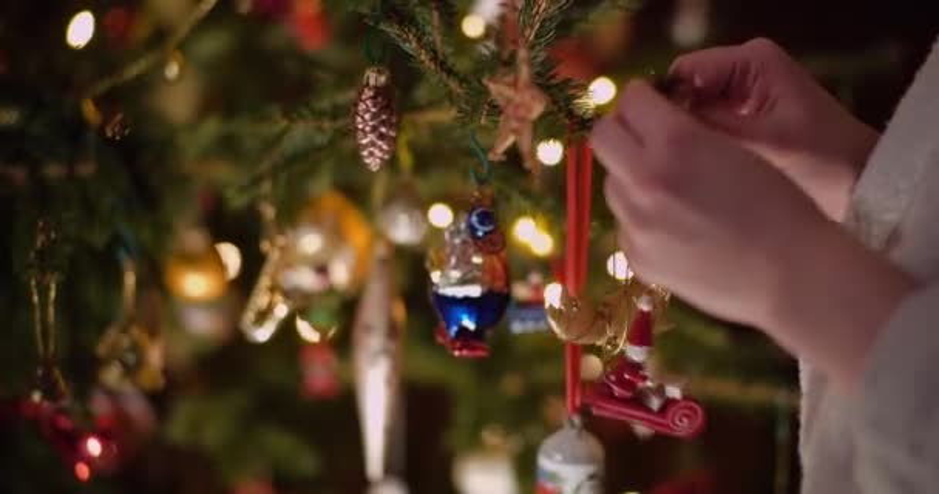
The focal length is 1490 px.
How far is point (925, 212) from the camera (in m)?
0.765
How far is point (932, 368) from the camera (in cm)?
69.7
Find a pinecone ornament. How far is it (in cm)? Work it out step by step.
Location: (376, 119)
Edge pixels: (376, 170), (377, 67)
Span in the image = √((377 - 376)² + (170 - 67)²) = 103 px
Real span ≈ 6.0 cm
Depth = focal length × real span / span in the image = 1490 × 6.0 / 103 = 86.8 cm
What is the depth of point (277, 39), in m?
1.294
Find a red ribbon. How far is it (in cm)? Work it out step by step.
Location: (576, 249)
Edge pixels: (570, 412), (579, 138)
Span in the image = √((579 - 570)² + (412 - 138)²) = 274 px
Real span ≈ 15.8 cm
Depth = focal length × real span / span in the image = 1490 × 15.8 / 274 = 85.9 cm
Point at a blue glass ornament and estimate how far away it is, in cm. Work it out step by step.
Location: (470, 314)
Edge pixels: (439, 315), (507, 307)
Span in the image = √((507 - 439)² + (315 - 307)²) = 68 px
Real span ≈ 4.1 cm
Depth = focal length × real span / span in the image = 1490 × 4.1 / 68 = 89.8 cm
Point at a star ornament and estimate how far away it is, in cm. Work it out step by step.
Location: (518, 111)
Edge pixels: (519, 50), (525, 167)
Span in the image = √((525 - 519)² + (167 - 50)²) = 117 px
Real span ≈ 6.1 cm
Depth = focal length × real span / span in the image = 1490 × 6.1 / 117 = 77.7 cm
